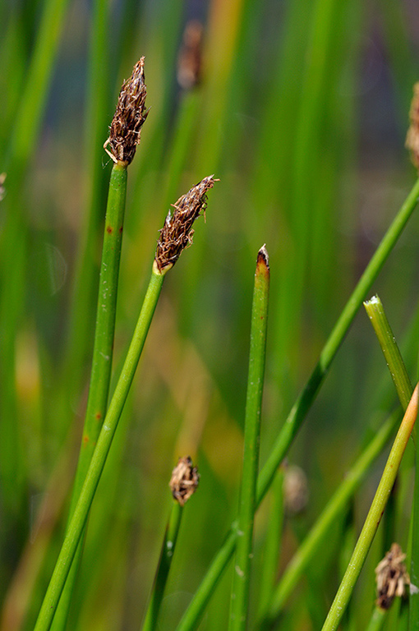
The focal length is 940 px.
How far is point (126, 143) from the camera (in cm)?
12.8
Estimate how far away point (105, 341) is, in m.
0.137
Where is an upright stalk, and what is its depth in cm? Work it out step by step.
Location: (108, 292)
Edges: (62, 628), (140, 62)
Size in the image = sqrt((140 - 62)**2 + (628 - 62)**2) = 571 px
True size ~ 8.0 cm
Depth = focal length * true size / size in the image = 940 * 8.0 / 571 = 13.2 cm
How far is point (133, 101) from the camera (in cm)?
12.8
